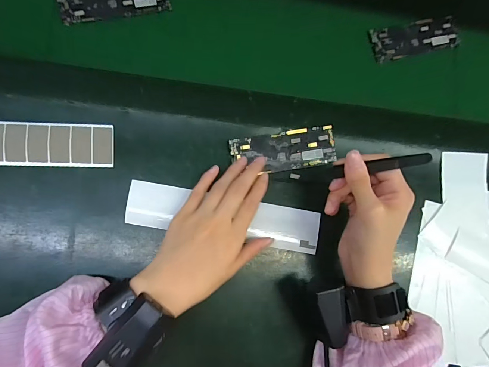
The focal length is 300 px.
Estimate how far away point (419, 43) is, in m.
0.385
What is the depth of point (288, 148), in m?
0.342
